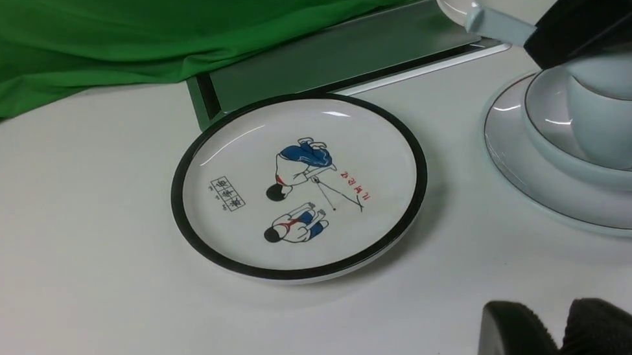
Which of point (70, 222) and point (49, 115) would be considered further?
point (49, 115)

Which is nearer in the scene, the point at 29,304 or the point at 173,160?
the point at 29,304

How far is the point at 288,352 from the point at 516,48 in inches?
14.22

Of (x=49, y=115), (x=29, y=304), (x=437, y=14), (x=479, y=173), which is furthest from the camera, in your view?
(x=437, y=14)

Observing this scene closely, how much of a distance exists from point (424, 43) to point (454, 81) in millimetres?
62

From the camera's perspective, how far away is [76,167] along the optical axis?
0.497 meters

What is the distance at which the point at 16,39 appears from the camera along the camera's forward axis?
531 millimetres

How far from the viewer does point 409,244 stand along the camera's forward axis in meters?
0.407

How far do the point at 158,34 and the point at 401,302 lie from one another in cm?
35.2

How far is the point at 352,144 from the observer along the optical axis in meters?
0.469

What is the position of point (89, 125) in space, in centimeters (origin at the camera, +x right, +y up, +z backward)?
(-20.4, 4.7, -53.3)

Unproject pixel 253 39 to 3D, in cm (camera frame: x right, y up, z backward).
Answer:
(-6.0, 13.4, -57.3)

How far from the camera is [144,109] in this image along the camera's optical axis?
0.542 metres

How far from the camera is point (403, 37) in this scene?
57.4 cm

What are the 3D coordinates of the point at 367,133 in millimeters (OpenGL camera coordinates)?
(41, 35, -468)

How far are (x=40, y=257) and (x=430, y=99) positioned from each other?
33.8cm

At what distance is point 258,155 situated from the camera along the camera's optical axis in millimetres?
473

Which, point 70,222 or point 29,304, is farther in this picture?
point 70,222

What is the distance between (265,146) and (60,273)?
0.180m

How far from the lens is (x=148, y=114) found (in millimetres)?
535

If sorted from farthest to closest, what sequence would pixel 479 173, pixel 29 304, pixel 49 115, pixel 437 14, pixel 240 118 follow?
pixel 437 14, pixel 49 115, pixel 240 118, pixel 479 173, pixel 29 304

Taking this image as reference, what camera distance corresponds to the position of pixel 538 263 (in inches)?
15.20

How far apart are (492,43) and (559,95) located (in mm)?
135
